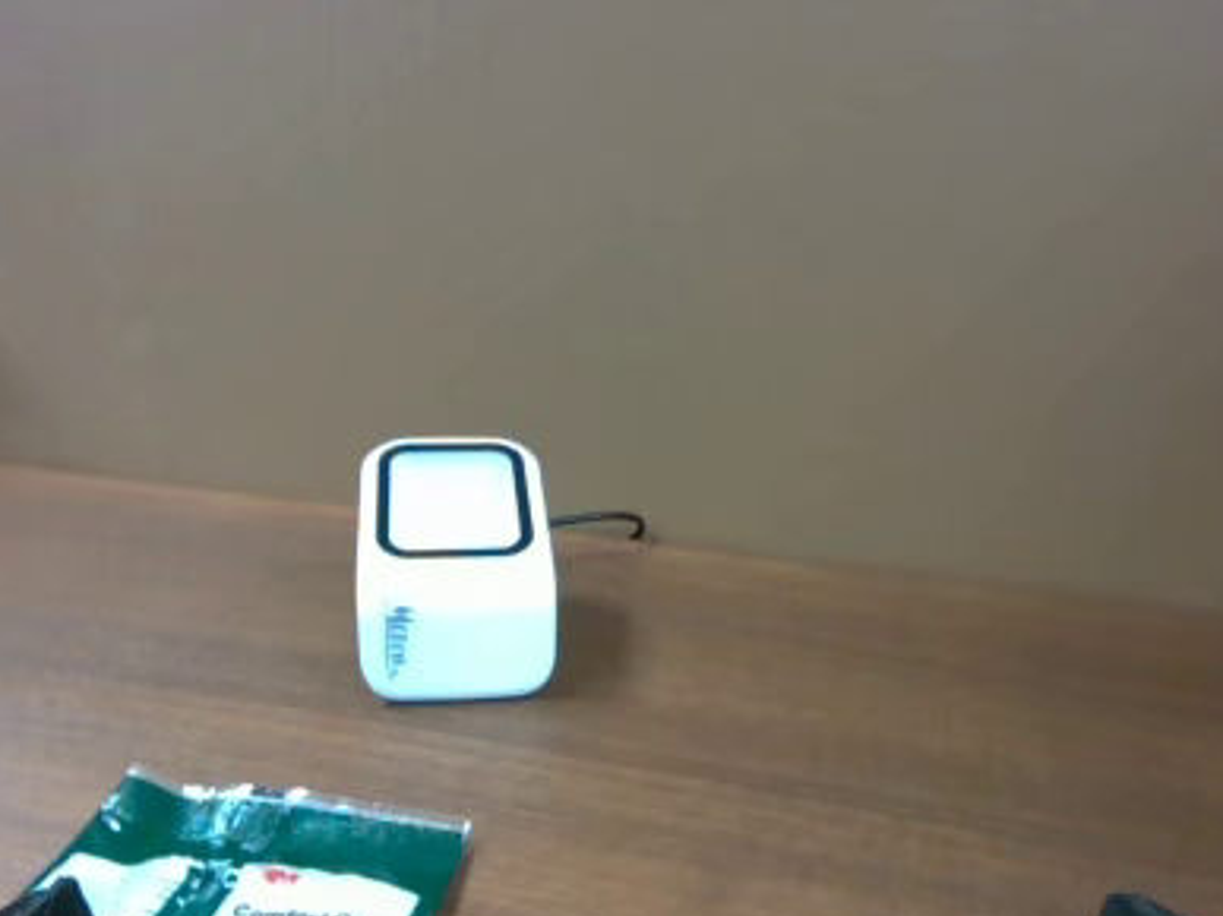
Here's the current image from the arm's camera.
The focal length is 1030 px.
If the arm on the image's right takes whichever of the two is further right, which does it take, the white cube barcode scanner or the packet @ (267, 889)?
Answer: the white cube barcode scanner
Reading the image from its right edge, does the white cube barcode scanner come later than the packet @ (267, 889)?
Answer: no
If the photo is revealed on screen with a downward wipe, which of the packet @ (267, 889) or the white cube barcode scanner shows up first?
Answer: the white cube barcode scanner
